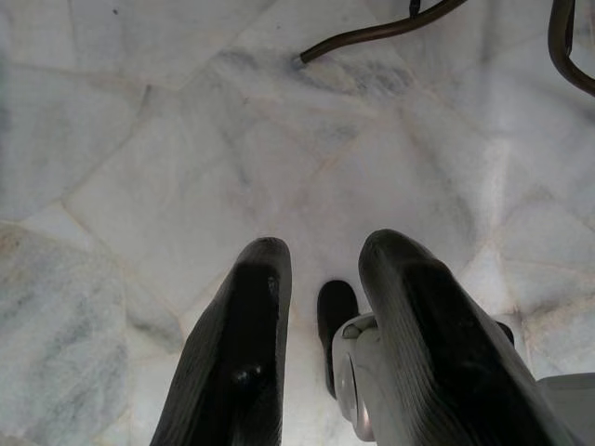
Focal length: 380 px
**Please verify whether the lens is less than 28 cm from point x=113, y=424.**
Nope

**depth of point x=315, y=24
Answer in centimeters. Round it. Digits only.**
77

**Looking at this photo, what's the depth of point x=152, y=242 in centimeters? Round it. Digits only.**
69

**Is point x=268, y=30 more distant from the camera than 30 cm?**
Yep

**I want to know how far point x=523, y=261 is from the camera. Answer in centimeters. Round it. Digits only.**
68

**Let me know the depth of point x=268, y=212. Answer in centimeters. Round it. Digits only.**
70

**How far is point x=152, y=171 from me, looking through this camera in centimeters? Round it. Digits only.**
72

